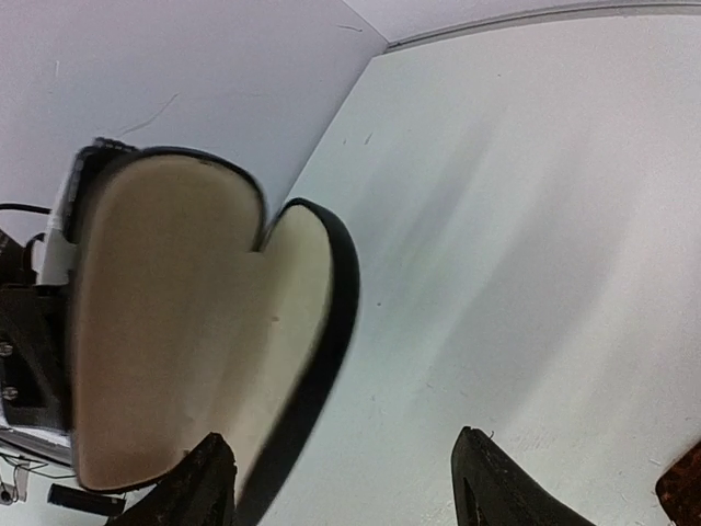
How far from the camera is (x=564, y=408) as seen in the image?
0.19 metres

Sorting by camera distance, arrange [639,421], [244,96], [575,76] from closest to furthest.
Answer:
[639,421] → [575,76] → [244,96]

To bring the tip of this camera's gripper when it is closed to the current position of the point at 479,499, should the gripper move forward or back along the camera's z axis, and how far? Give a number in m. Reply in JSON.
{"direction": "back", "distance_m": 0.017}

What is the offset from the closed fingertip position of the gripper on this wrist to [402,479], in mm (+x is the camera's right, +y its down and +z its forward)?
(45, 114, 161)

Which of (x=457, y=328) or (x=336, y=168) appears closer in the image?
(x=457, y=328)

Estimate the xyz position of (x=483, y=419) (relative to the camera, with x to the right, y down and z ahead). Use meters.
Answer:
(0.096, 0.106, 0.231)

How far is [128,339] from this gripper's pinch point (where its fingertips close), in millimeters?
71

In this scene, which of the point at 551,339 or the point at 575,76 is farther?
the point at 575,76

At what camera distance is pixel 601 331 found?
0.19m

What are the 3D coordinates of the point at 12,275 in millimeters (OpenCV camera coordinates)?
(-216, 8, 181)

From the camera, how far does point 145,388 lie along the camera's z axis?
0.11 m

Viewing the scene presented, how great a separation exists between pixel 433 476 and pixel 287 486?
0.18 m

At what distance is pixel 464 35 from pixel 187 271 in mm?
542

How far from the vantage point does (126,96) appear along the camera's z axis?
0.49 meters

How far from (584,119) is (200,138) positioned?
0.54m

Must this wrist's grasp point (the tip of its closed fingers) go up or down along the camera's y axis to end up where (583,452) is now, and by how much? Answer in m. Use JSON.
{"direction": "down", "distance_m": 0.059}

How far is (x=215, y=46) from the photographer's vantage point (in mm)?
530

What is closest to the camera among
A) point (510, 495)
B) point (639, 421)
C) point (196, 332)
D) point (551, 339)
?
point (510, 495)

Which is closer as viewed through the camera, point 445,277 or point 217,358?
point 217,358

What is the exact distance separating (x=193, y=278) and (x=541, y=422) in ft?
0.70

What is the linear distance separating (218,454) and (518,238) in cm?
25.8

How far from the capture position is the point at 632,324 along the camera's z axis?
178 millimetres

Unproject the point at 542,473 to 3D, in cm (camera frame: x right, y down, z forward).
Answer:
(12.2, 12.8, 18.3)

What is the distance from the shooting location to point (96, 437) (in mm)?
99

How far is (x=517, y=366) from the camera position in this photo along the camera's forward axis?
0.753 feet

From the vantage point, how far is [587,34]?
0.907ft

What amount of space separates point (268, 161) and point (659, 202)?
1.913 ft
